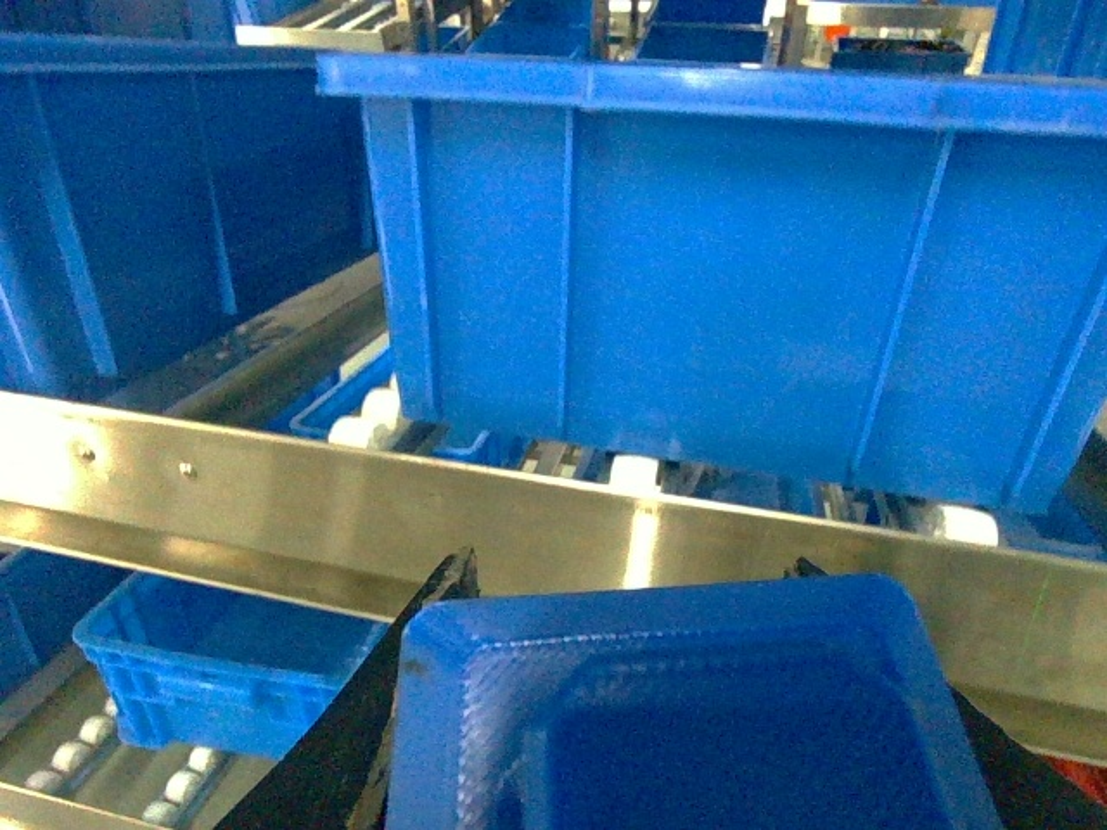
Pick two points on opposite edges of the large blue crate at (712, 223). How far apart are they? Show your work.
True size ≈ 15.8 cm
Edges: (702, 461), (720, 69)
Apparent size = √((720 - 702)² + (461 - 69)²) = 392 px
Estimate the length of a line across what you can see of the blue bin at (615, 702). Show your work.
True size ≈ 4.9 cm
Edges: (398, 702), (952, 702)
Apparent size = 952 - 398 = 554 px
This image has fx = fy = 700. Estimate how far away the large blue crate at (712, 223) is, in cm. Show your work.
Distance = focal length · true size / apparent size = 700 · 15.8 / 392 = 28.2 cm
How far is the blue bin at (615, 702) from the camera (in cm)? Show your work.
Distance = focal length · true size / apparent size = 700 · 4.9 / 554 = 6.2 cm
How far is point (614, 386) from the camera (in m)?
0.316
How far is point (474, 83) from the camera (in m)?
0.265
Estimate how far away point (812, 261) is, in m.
0.275
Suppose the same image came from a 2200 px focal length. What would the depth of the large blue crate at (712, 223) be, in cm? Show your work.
Distance = focal length · true size / apparent size = 2200 · 15.8 / 392 = 88.7 cm
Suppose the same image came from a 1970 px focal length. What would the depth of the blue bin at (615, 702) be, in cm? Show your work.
Distance = focal length · true size / apparent size = 1970 · 4.9 / 554 = 17.4 cm
